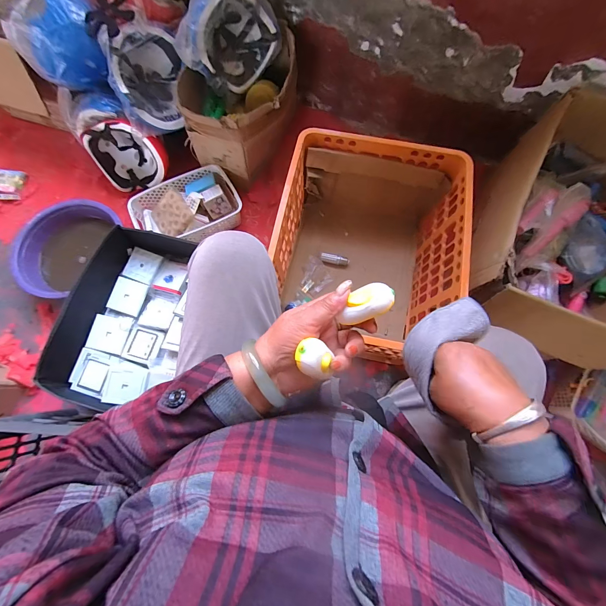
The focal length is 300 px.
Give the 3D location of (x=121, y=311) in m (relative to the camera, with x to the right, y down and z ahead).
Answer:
(-0.474, 0.020, 0.766)

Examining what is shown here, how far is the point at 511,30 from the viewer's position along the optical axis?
0.69 meters

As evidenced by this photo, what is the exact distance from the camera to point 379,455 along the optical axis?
27.4 centimetres

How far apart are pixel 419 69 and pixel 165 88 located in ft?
2.42

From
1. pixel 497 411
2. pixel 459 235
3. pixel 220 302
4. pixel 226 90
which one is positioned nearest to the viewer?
pixel 497 411

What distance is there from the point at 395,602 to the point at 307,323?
0.612ft

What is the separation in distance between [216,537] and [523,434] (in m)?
0.24

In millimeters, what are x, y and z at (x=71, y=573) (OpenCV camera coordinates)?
(-113, 131, 149)

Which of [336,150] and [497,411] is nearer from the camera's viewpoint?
[497,411]

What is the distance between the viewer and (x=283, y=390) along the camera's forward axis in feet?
0.96

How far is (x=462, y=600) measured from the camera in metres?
0.19

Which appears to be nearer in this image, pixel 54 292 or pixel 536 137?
pixel 536 137

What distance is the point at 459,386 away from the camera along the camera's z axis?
0.28 metres

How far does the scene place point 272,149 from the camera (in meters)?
0.90

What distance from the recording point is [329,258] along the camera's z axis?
2.846 feet

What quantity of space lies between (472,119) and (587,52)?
272mm

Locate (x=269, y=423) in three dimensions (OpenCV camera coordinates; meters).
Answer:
(-0.031, 0.111, 0.280)

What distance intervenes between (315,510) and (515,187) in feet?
2.57

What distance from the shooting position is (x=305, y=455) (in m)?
0.24

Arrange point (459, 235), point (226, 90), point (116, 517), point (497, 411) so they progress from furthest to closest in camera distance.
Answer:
1. point (226, 90)
2. point (459, 235)
3. point (497, 411)
4. point (116, 517)

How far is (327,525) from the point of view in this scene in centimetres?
19.5

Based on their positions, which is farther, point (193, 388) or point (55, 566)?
point (193, 388)

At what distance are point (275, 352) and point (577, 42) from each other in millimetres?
985
